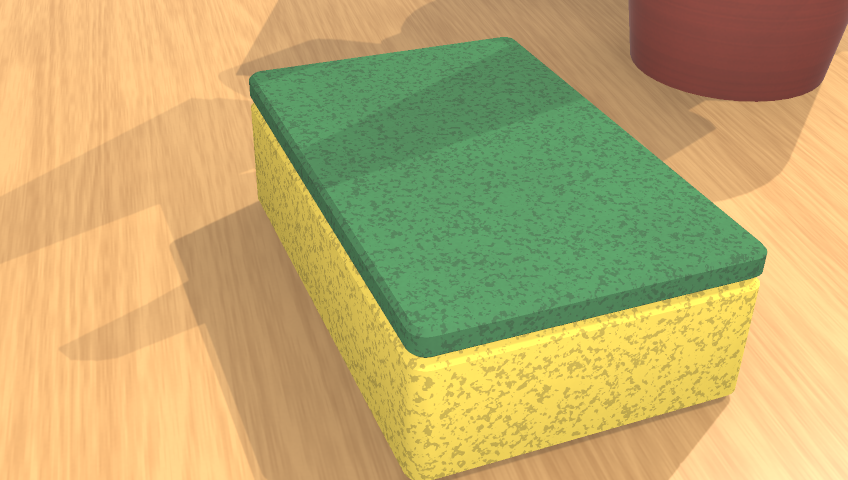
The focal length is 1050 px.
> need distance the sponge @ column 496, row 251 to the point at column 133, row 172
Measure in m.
Around 0.13 m
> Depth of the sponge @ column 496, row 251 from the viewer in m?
Around 0.19 m
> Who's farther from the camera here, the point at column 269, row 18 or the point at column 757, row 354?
The point at column 269, row 18
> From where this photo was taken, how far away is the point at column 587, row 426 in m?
Around 0.19 m
